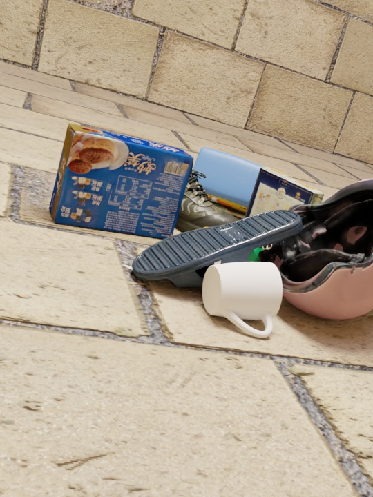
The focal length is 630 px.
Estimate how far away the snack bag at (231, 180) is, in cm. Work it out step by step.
Opposite edges: (193, 167), (254, 188)
Physical size across the line of sight ~ 15.0 cm
Apparent size = sqrt((254 - 193)**2 + (188 - 167)**2) = 65 px
Distance from the camera = focal length * physical size / apparent size = 630 * 15.0 / 65 = 145.4 cm
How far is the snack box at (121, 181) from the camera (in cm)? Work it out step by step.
Opposite edges: (58, 170), (182, 198)
Physical size across the line of sight ~ 21.5 cm
Apparent size = sqrt((182 - 58)**2 + (198 - 170)**2) = 127 px
Distance from the camera = focal length * physical size / apparent size = 630 * 21.5 / 127 = 106.7 cm
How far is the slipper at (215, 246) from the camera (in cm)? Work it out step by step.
Opposite edges: (132, 272), (300, 231)
Physical size across the line of sight ~ 25.7 cm
Apparent size = sqrt((300 - 132)**2 + (272 - 231)**2) = 173 px
Distance from the camera = focal length * physical size / apparent size = 630 * 25.7 / 173 = 93.6 cm
